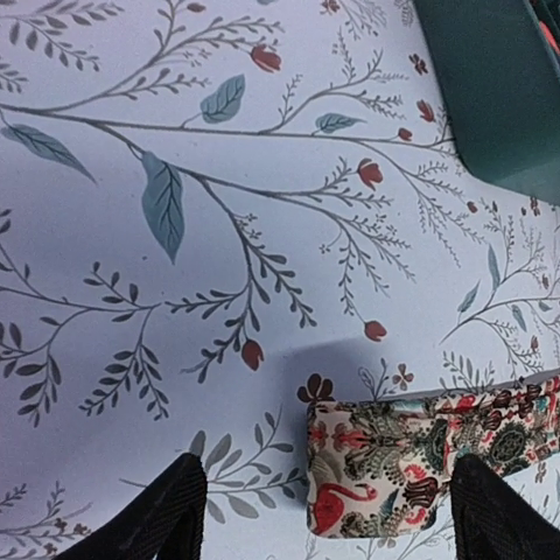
Query: fingertips to the green tray at [524, 140] under 10 cm? Yes or no?
Result: no
Query: Give the lateral move that would center the gripper on the printed fabric at [382, 457].
Result: right: 1.7 cm
Query: depth of the printed fabric at [382, 457]
Result: 12.0 cm
